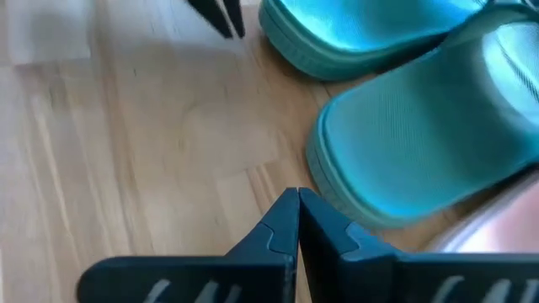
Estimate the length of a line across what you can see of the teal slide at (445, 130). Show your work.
True size ≈ 9.0 cm
Edge pixels: (406, 64), (481, 188)
Size in the image = sqrt((481 - 406)^2 + (188 - 64)^2) = 145 px
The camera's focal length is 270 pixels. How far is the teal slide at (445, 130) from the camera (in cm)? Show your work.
Depth = focal length * true size / size in the image = 270 * 9.0 / 145 = 16.8 cm
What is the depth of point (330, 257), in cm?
6.3
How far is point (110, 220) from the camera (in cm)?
12.2
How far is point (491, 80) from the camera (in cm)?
19.8
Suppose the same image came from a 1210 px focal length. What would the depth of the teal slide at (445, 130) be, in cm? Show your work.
Depth = focal length * true size / size in the image = 1210 * 9.0 / 145 = 75.1 cm
